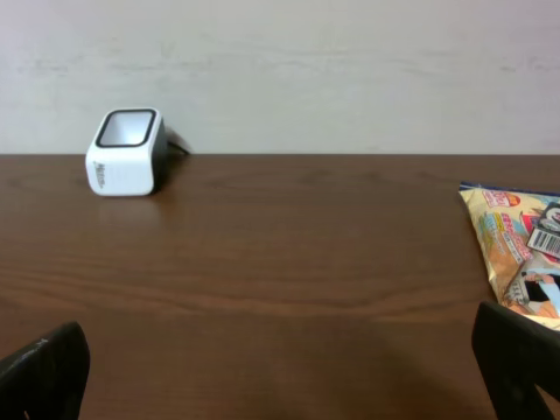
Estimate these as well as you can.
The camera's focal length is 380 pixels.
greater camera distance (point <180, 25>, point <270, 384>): point <180, 25>
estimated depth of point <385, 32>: 51.2 cm
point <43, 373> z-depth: 7.2 cm
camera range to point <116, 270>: 37.8 cm
